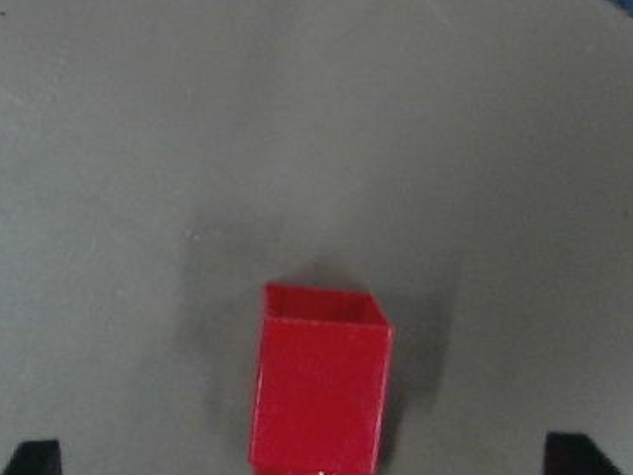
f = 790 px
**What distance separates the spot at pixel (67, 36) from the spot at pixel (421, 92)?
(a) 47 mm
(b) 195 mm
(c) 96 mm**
c

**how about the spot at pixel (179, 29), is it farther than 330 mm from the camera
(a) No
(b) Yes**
a

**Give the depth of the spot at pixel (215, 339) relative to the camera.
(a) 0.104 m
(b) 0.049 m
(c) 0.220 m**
c

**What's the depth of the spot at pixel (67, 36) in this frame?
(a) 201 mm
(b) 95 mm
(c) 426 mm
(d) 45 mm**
a

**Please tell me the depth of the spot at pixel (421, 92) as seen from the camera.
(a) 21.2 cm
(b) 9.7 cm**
a

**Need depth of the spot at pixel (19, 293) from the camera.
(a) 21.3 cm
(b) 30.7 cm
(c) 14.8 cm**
a

